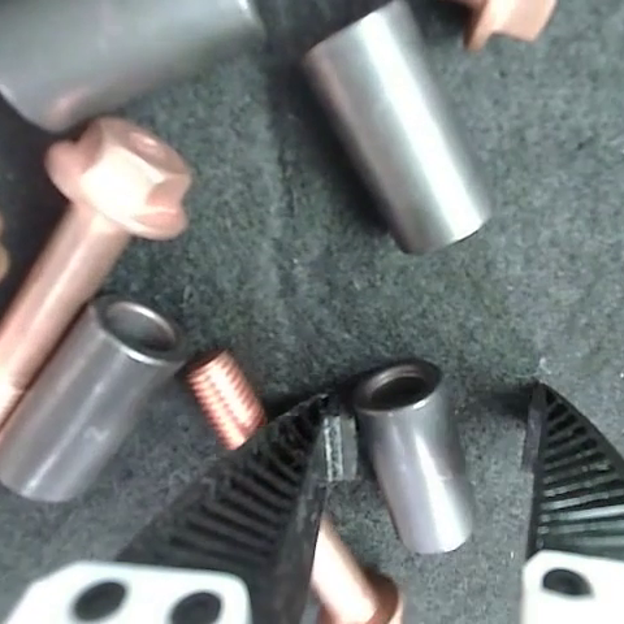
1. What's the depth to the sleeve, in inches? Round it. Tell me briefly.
The scene depth at the sleeve is 5in.
